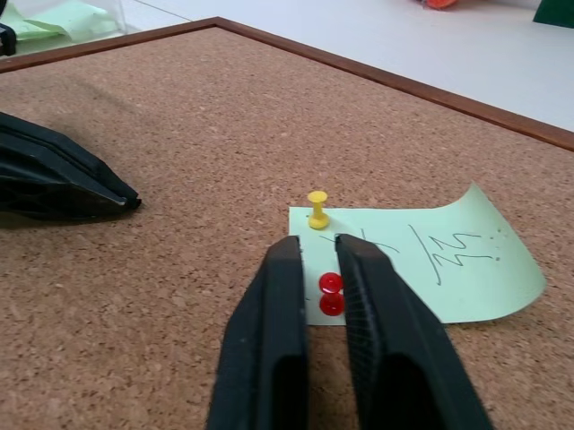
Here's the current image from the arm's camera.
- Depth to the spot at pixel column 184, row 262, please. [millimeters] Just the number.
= 115
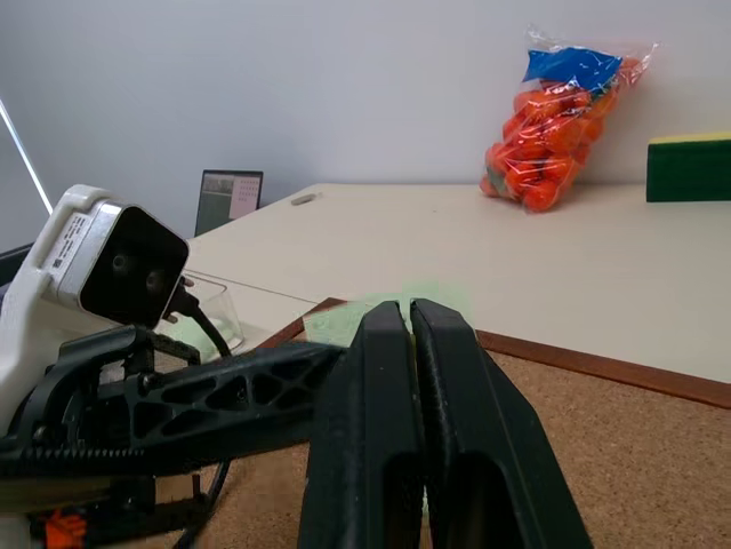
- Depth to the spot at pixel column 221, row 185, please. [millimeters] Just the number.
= 1105
